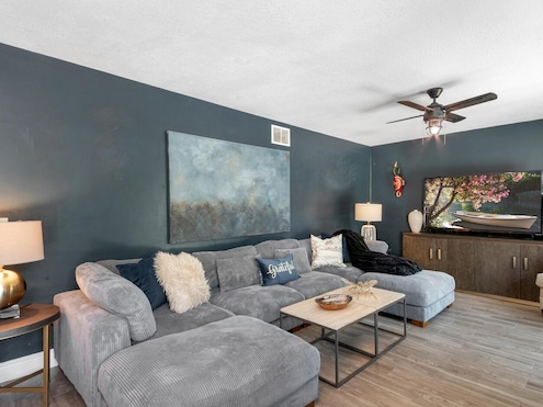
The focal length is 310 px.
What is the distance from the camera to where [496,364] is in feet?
7.94

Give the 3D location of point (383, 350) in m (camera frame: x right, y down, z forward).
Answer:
(1.00, 1.32, 2.70)

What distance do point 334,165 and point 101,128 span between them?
3.56 meters

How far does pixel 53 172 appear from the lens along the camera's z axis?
2.66 m

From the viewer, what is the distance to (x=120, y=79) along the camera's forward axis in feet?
9.90

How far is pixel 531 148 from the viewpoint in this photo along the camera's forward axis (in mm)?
4244

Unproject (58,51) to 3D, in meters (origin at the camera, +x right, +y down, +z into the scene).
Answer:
(-1.64, -1.17, 2.55)

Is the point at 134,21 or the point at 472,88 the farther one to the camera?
the point at 472,88

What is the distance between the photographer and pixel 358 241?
176 inches

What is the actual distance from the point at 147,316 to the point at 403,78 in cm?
290

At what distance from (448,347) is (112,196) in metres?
3.38

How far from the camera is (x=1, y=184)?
2.45 m

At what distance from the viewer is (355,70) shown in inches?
108

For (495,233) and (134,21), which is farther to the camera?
(495,233)

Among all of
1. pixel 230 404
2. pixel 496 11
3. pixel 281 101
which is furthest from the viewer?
pixel 281 101

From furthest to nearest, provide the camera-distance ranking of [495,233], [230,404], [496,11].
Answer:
[495,233] → [496,11] → [230,404]

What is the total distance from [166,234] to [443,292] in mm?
3171

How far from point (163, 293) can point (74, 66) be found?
2.05 meters

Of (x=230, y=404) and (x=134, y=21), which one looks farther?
(x=134, y=21)

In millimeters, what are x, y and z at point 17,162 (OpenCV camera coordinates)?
(-1929, -305, 2519)

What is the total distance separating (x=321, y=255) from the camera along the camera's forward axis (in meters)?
4.24

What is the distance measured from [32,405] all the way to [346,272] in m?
3.16

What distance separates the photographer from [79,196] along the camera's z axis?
2.78m
